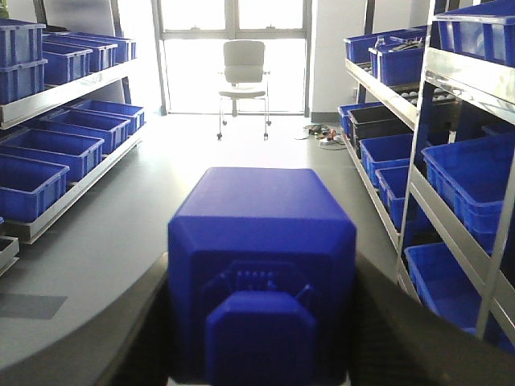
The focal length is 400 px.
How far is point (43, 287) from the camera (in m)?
1.75
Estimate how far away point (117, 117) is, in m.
2.93
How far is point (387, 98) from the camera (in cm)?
189.7
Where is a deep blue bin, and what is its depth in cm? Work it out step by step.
Pixel: (242, 231)
Edges: (169, 274), (353, 276)
Size in the image = sqrt((353 - 169)^2 + (276 - 274)^2) = 184 px
True size: about 4.3 cm
Distance from the camera = focal length * true size / size in the image = 400 * 4.3 / 184 = 9.3 cm
